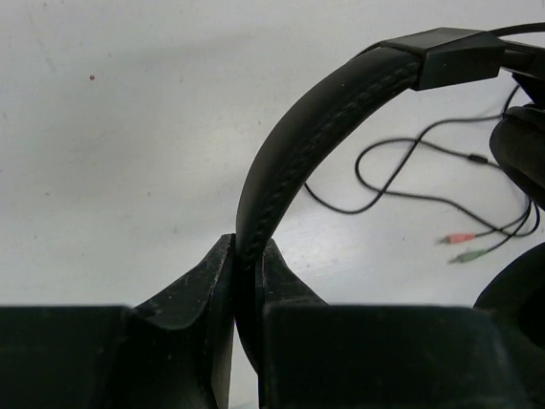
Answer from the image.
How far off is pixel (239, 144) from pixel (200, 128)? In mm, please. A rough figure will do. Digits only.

42

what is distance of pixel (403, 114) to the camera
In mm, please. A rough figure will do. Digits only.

411

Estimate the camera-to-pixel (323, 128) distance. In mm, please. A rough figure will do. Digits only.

103

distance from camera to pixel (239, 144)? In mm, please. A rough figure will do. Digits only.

382

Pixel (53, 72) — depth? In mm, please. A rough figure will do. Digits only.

345

